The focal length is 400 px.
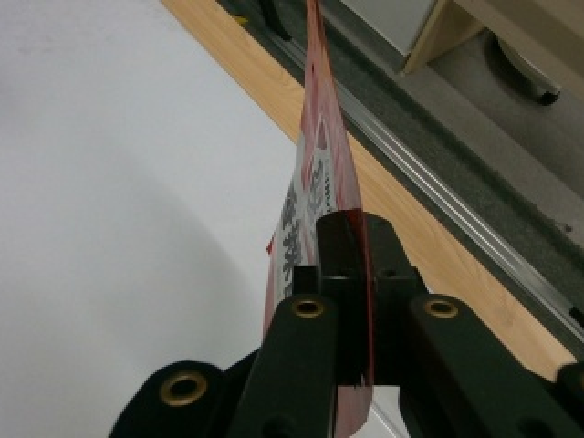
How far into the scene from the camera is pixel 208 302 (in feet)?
1.185

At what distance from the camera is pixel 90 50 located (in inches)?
18.92

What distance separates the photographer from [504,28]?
1173 millimetres

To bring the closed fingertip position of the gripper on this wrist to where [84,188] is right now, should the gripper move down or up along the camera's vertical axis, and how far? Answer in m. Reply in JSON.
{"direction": "up", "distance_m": 0.036}

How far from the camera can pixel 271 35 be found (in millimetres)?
1487

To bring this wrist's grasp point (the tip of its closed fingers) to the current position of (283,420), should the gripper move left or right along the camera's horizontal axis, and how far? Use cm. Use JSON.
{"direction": "left", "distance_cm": 1.6}

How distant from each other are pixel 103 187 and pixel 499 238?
3.852 feet

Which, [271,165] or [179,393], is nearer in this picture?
[179,393]

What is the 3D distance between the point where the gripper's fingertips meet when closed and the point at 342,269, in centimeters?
2.9

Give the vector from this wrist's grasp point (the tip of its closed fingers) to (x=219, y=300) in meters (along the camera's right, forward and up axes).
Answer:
(-0.080, 0.252, -0.067)

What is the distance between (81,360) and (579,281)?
4.555ft

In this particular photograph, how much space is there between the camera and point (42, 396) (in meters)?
0.307

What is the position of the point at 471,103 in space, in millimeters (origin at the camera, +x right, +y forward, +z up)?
(704, 1507, 454)

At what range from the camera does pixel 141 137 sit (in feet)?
1.423

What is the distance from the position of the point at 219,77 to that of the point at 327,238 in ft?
1.474

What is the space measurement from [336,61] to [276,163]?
1.196 m

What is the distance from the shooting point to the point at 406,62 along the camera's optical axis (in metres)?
1.475

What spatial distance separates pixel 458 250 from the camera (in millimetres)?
457

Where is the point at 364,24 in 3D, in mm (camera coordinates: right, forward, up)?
(281, 1517, 755)

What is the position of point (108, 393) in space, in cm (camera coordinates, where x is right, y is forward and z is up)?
(-14.2, 31.4, -13.5)

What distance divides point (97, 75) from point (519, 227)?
126.8 centimetres

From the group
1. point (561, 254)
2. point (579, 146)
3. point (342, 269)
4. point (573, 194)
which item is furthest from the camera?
point (579, 146)

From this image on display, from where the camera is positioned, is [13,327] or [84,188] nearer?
[13,327]

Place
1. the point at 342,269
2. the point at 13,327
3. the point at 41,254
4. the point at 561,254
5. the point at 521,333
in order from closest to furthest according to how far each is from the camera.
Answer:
the point at 342,269 < the point at 13,327 < the point at 41,254 < the point at 521,333 < the point at 561,254

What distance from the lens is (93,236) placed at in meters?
0.373

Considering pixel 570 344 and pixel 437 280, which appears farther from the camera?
pixel 570 344

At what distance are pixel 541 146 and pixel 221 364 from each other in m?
1.559
